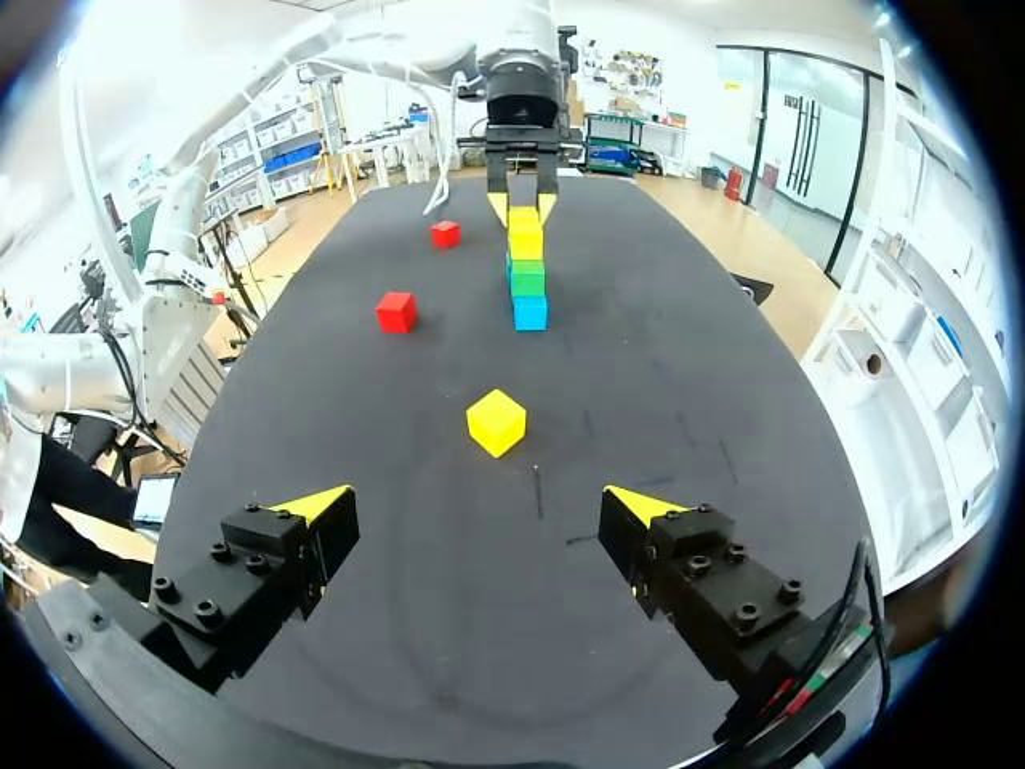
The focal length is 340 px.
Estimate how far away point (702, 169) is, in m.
3.22
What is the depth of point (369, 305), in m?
0.38
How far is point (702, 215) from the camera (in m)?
2.50
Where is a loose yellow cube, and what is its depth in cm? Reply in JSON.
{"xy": [498, 420], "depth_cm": 22.4}
